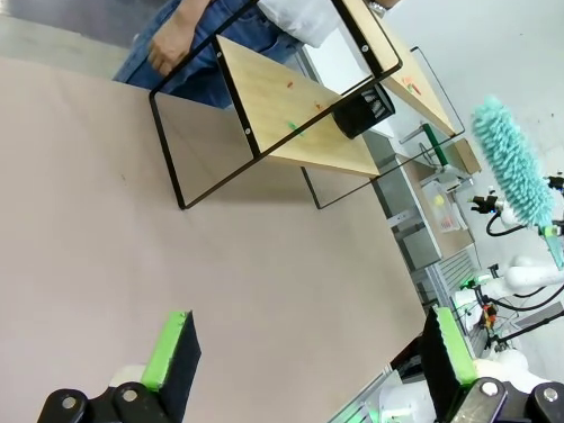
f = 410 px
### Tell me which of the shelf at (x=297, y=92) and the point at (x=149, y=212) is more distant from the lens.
shelf at (x=297, y=92)

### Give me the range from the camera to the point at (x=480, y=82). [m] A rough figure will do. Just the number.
3.3

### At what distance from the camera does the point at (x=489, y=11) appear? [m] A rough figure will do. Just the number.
2.6

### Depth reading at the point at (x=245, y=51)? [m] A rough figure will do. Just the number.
0.6

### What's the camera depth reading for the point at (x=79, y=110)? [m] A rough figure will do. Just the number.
0.5

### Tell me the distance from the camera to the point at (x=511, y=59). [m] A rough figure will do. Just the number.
3.1

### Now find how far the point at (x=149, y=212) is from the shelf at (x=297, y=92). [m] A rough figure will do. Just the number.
0.3

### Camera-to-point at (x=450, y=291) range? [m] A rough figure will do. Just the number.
2.0

